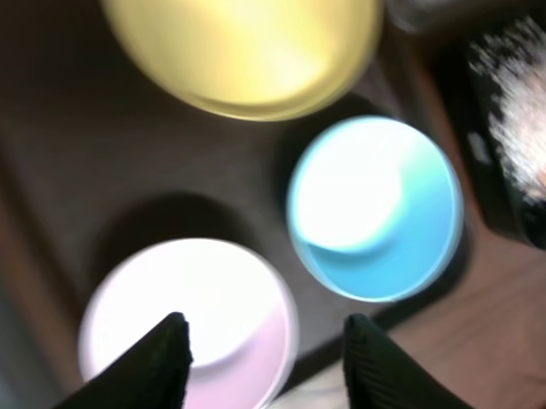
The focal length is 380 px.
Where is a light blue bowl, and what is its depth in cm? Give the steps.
Position in the image: (377, 269)
Edge pixels: (295, 170), (454, 250)
Size in pixels = √((454 − 295)² + (250 − 170)²) = 178 px
Actual size ≈ 12.2 cm
Distance from the camera = focal length × actual size ÷ size in pixels = 380 × 12.2 ÷ 178 = 26.0 cm
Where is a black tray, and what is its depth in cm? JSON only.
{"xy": [543, 225], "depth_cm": 32.4}
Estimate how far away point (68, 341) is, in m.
0.24
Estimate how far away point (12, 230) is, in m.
0.24
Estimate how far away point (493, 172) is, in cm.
29.3
